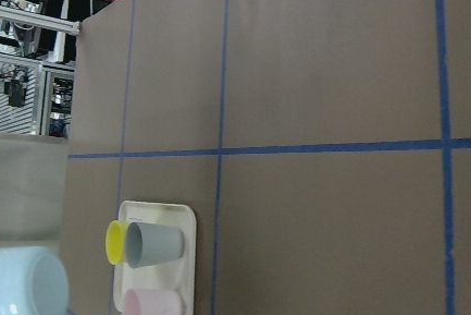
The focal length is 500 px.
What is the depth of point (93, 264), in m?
1.200
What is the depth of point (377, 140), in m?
0.561
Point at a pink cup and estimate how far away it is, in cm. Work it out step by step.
Position in the image: (150, 310)
Edges: (123, 313), (182, 313)
Span in the image = 182 - 123 = 59 px
Real span ~ 9.7 cm
Distance = focal length * real span / span in the image = 500 * 9.7 / 59 = 82.2 cm
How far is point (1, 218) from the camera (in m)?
1.865
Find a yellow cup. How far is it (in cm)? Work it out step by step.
Position in the image: (116, 230)
Edges: (113, 264), (117, 221)
Span in the image = sqrt((117 - 113)**2 + (264 - 221)**2) = 43 px
Real span ~ 7.6 cm
Distance = focal length * real span / span in the image = 500 * 7.6 / 43 = 88.4 cm
